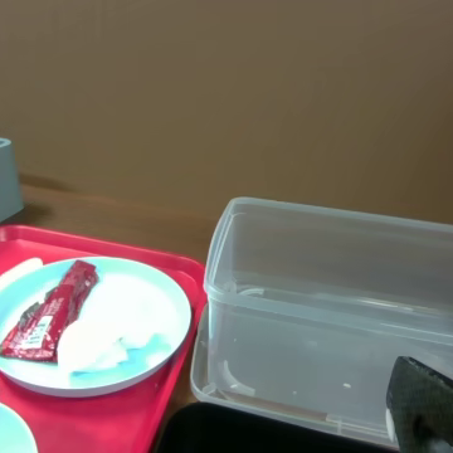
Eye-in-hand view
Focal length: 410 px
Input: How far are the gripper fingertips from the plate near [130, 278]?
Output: It measures 348 millimetres.
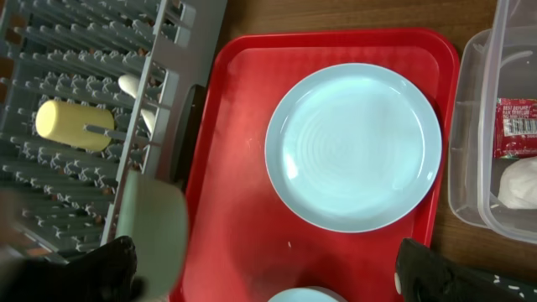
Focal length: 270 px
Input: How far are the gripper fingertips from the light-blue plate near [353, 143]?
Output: It measures 237 millimetres.
